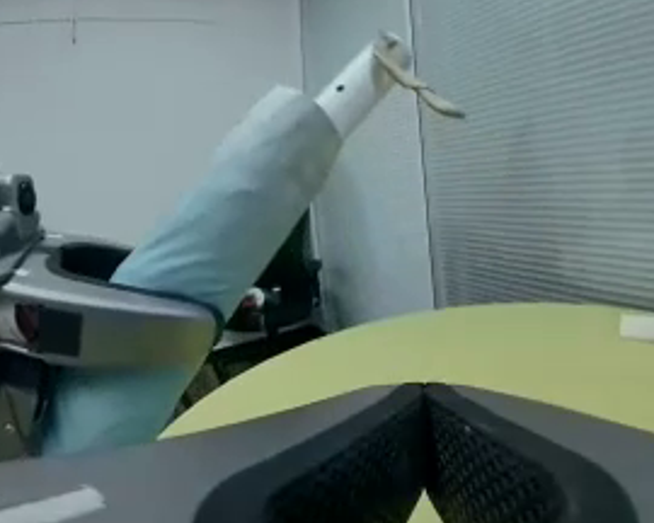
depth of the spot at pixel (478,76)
Approximately 92.3 cm
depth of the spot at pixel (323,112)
Approximately 18.9 cm
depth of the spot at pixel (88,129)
Approximately 195.8 cm
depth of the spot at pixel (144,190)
Approximately 212.3 cm
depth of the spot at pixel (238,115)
Approximately 221.5 cm
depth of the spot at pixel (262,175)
Approximately 18.5 cm
